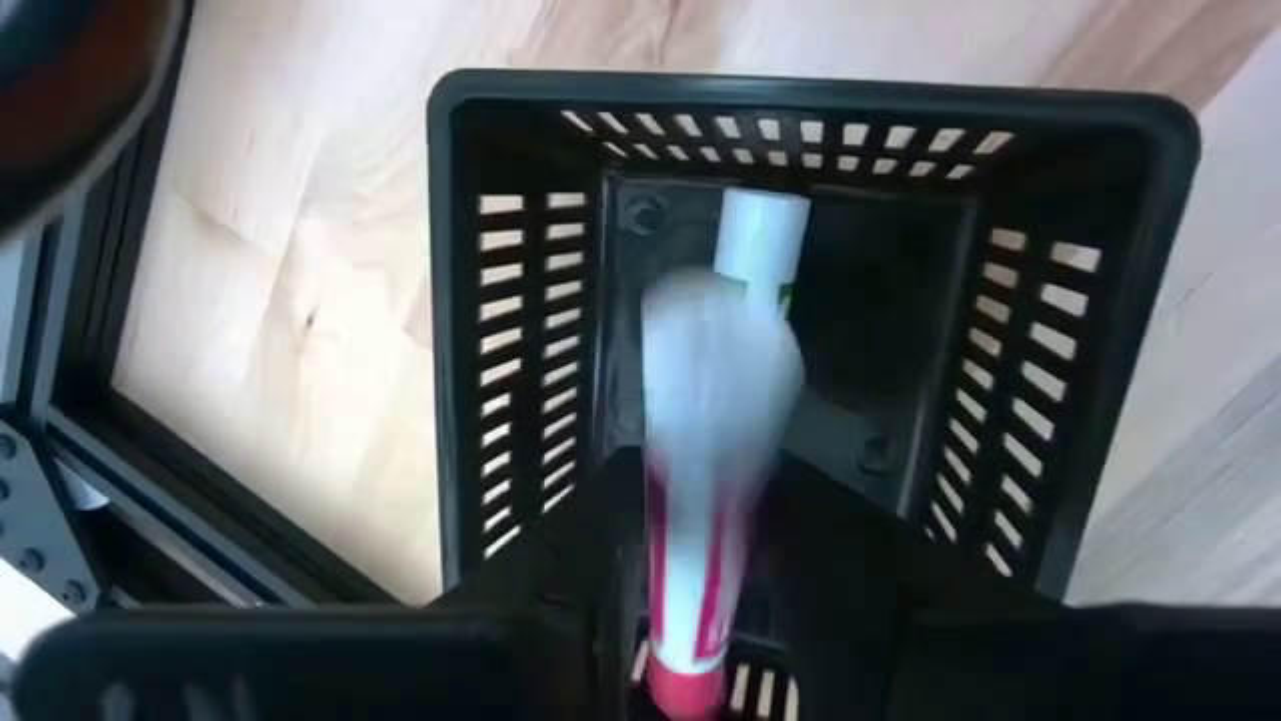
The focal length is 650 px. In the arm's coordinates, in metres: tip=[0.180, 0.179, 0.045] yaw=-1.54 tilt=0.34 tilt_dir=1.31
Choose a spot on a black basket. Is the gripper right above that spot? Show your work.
Black basket: at (997, 197)
Where the gripper would land: (760, 390)
Offset right in the picture ≈ 0.047 m
Offset up in the picture ≈ 0.047 m
Picture right, in the arm's axes = (cos(yaw), sin(yaw)) = (cos(-1.54), sin(-1.54)) = (0.031, -1.000)
Picture up, in the arm's axes = (-sin(yaw), cos(yaw)) = (1.000, 0.031)
Move = offset right × picture right + offset up × picture up = 0.047 × (0.031, -1.000) + 0.047 × (1.000, 0.031) = (0.048, -0.046) m
Goal = tip + move = (0.180, 0.179) + (0.048, -0.046) = (0.228, 0.133) m
Length of the move = √(0.048² + (-0.046)²) = 0.066 m
Lined up (within 0.02 m)? 0.066 ≥ 0.02, so no
